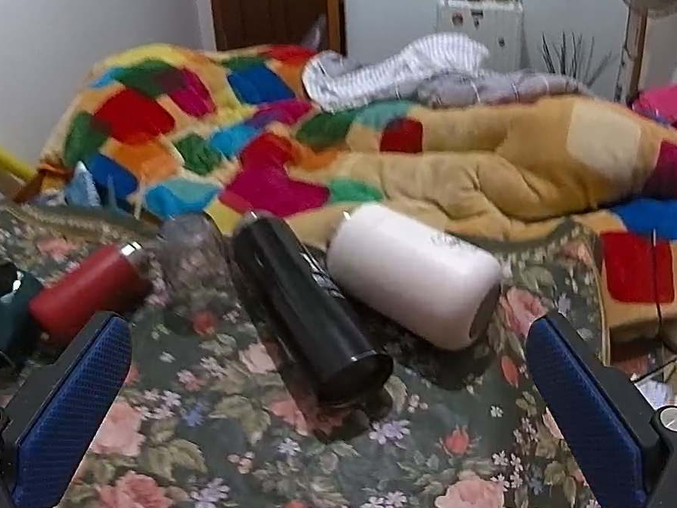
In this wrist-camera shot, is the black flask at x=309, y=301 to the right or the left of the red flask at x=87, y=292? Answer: right
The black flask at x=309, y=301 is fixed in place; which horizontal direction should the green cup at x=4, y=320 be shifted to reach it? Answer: right
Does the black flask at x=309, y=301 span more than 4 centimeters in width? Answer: Yes
